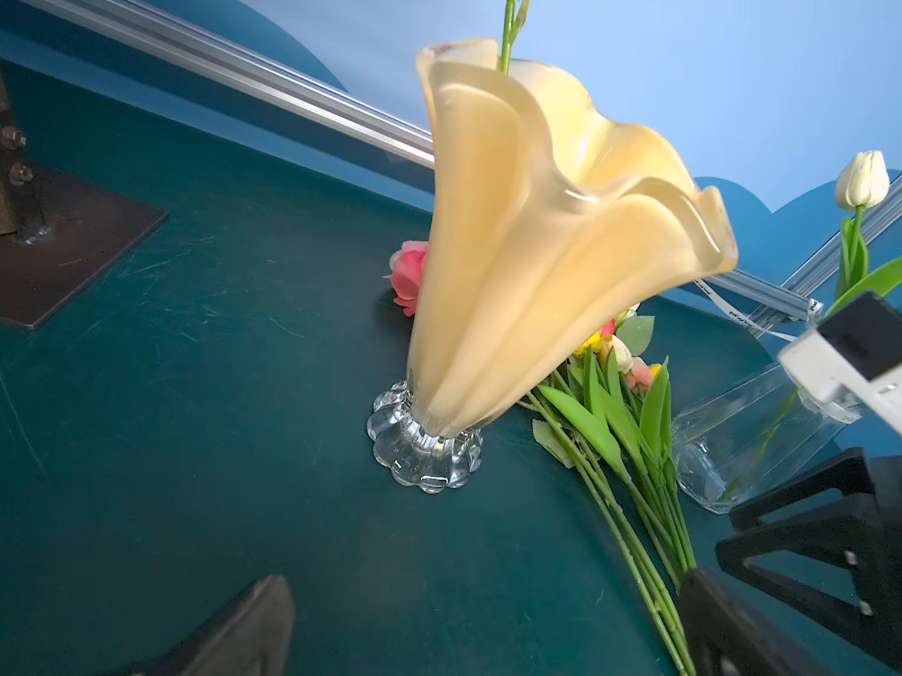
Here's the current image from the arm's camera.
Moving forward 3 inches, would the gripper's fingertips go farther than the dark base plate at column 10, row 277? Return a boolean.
False

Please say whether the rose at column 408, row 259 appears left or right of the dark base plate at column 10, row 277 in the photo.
Right.

